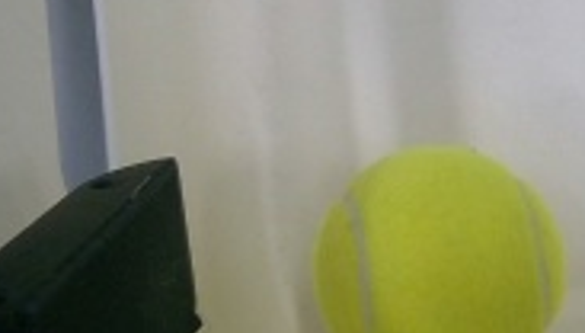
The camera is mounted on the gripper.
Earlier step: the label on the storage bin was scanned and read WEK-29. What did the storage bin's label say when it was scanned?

WEK-29

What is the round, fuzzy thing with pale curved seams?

A tennis ball

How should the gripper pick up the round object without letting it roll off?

Center the jaws around its middle and close them gently until it is held firmly.

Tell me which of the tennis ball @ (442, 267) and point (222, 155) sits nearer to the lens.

The tennis ball @ (442, 267).

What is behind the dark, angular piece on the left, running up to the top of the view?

A bluish-grey vertical strip is behind the dark piece.

